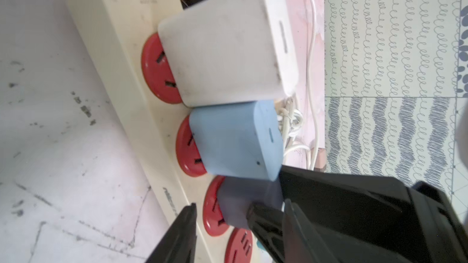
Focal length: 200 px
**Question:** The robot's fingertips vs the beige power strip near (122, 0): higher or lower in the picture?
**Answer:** Lower

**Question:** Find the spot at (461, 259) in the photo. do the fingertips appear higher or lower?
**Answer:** Higher

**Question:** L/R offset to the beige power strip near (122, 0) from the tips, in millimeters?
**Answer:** Left: 53 millimeters

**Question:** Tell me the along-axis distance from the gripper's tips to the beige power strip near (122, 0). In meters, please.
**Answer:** Approx. 0.038 meters

